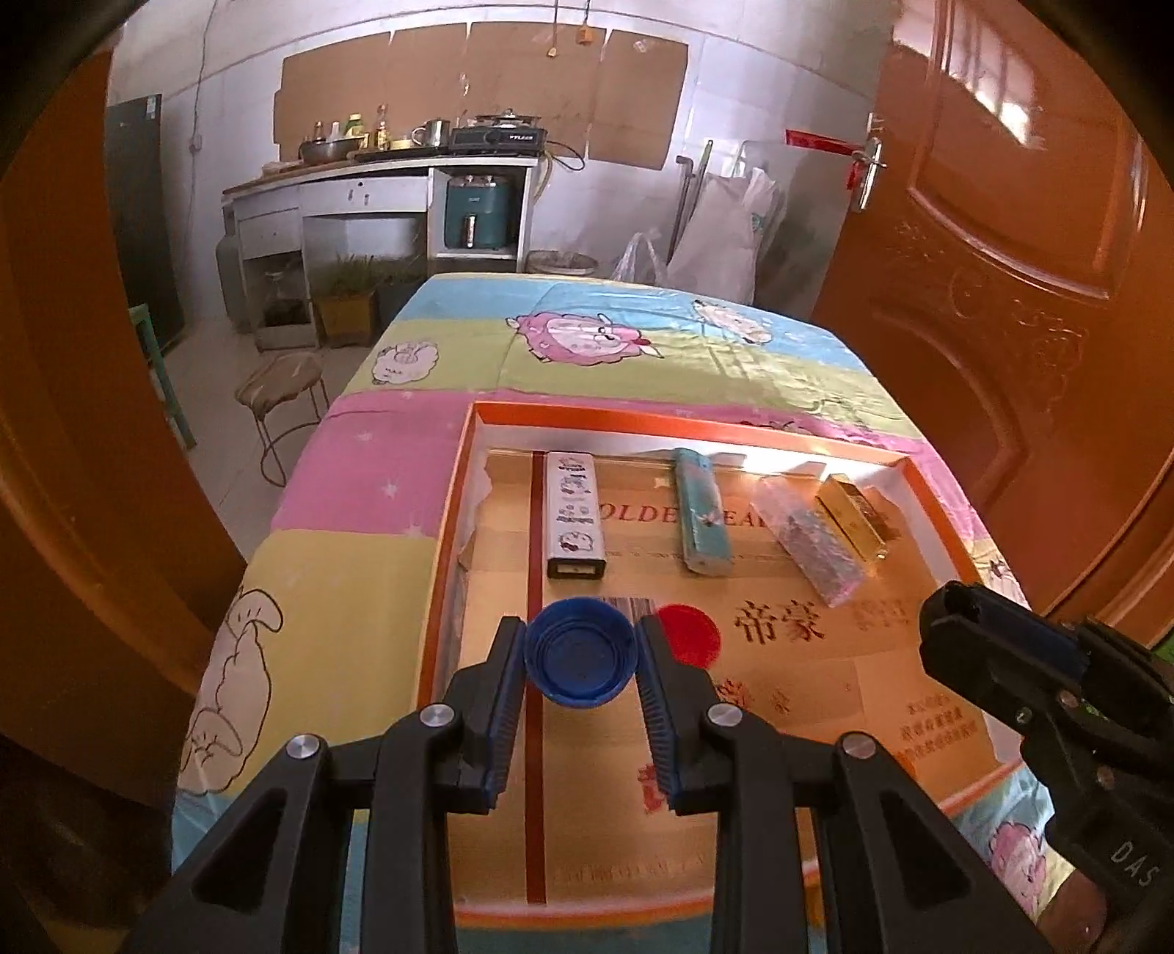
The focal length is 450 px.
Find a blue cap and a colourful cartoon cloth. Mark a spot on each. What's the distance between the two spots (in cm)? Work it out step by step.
Blue cap: at (580, 643), depth ≈ 12.1 cm
Colourful cartoon cloth: at (323, 624), depth ≈ 16.4 cm
Difference across the image ≈ 11.0 cm
Depth difference = 16.4 - 12.1 = 4.3 cm
Distance = sqrt(difference across the image^2 + depth difference^2) = sqrt(11.0^2 + 4.3^2) = 11.8 cm
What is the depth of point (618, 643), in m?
0.122
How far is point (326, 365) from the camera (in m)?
1.445
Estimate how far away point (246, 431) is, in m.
1.155
